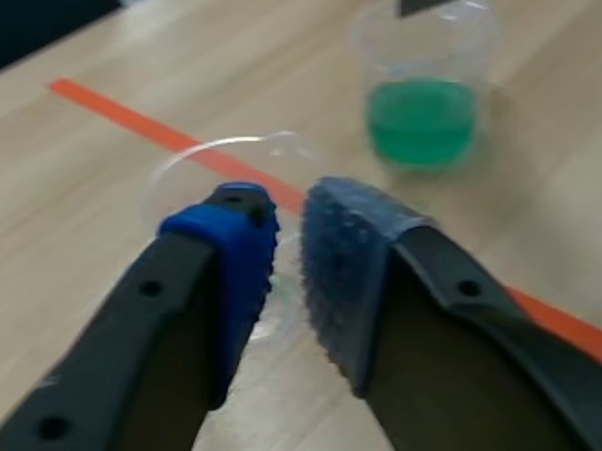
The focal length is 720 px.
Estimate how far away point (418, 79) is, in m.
0.441
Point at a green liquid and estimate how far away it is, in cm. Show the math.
Pixel: (422, 119)
Endpoints: (367, 124), (475, 124)
Apparent span = 475 - 367 = 108 px
Actual span ~ 7.0 cm
Depth = focal length * actual span / apparent span = 720 * 7.0 / 108 = 46.7 cm
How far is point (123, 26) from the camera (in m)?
0.725
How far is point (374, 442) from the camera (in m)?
0.331
